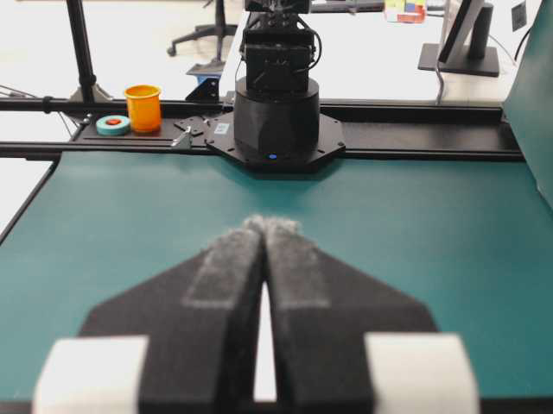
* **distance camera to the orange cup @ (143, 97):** 873 mm.
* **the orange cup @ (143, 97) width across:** 50 mm.
